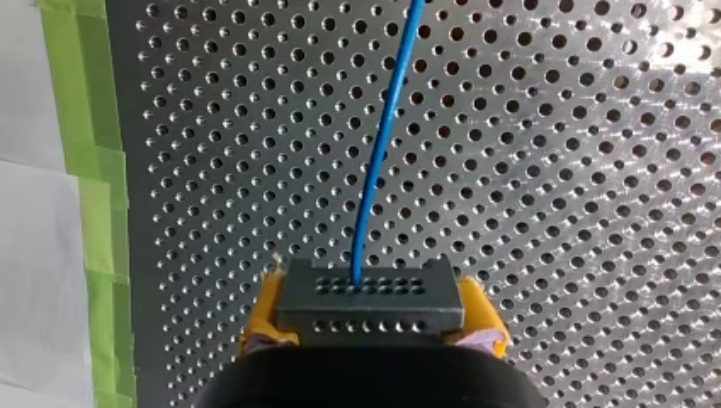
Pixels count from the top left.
Query: which one closer to camera, the spot at pixel (670, 72) or the spot at pixel (227, 264)?
Result: The spot at pixel (670, 72).
Query: Camera-to-spot at pixel (257, 60) range?
Result: 34.0 centimeters.
Query: Camera distance of the spot at pixel (284, 53)?
Result: 33.6 centimeters.
Query: Range to the spot at pixel (68, 50)?
Result: 36.1 centimeters.
Query: Where along the depth axis is the spot at pixel (587, 116), counting from the camera?
Result: 31.8 centimeters.
Query: Please tell me the depth of the spot at pixel (669, 106) as seen from the camera.
Result: 30.8 centimeters.
Query: Work out how far the spot at pixel (669, 106) is from the spot at pixel (257, 60).
Result: 25.8 centimeters.
